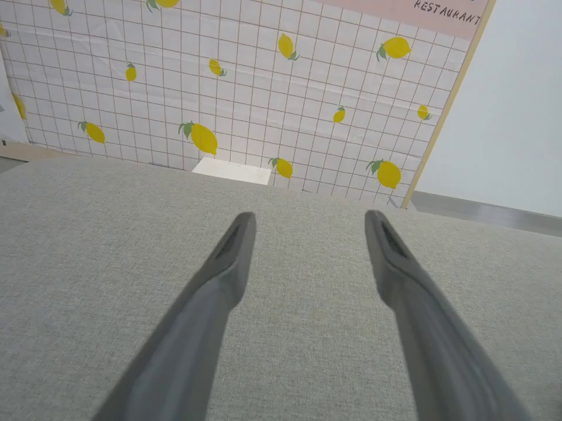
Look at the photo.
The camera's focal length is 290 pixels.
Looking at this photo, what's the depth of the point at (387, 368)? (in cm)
20.3

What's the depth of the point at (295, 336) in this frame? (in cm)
21.6

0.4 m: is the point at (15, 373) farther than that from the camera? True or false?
False

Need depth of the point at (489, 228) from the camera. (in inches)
16.2

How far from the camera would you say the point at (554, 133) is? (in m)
0.945

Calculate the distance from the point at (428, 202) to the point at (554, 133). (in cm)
49.9

